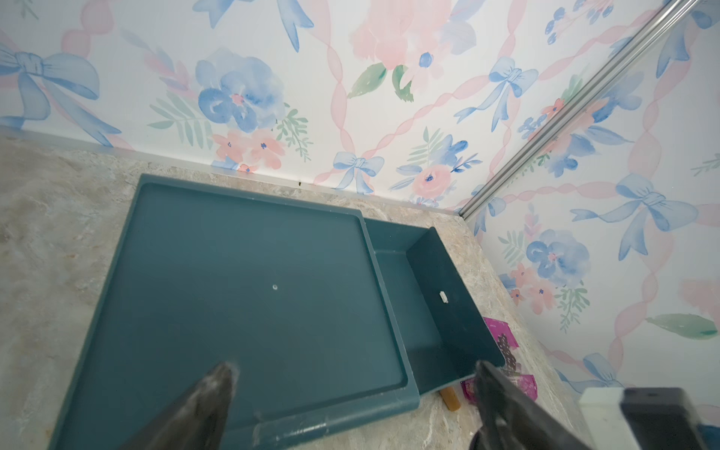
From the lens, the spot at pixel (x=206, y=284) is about 16.9 cm away.
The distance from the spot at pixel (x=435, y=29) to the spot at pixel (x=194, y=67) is 43.1 cm.
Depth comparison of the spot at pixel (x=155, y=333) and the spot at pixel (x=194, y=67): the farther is the spot at pixel (x=194, y=67).
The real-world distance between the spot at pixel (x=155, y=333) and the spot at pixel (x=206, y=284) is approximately 3.6 cm.
